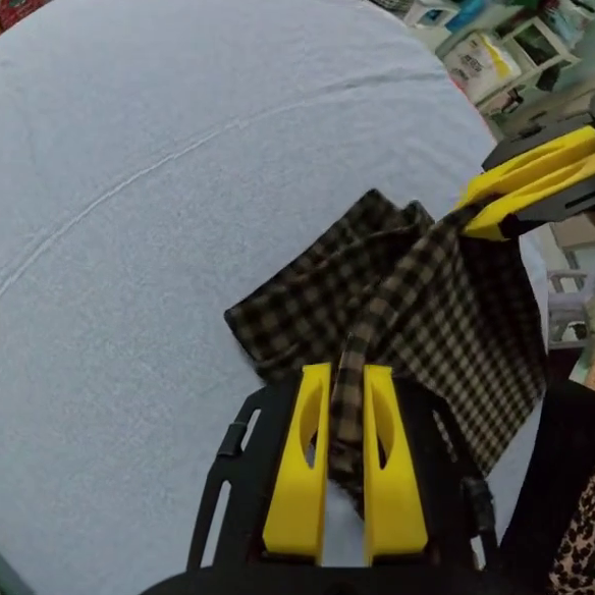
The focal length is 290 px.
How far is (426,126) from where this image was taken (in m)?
0.340

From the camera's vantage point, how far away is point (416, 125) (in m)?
0.334

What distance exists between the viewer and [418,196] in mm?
291

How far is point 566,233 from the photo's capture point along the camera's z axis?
5.594 ft

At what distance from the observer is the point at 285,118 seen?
262 millimetres
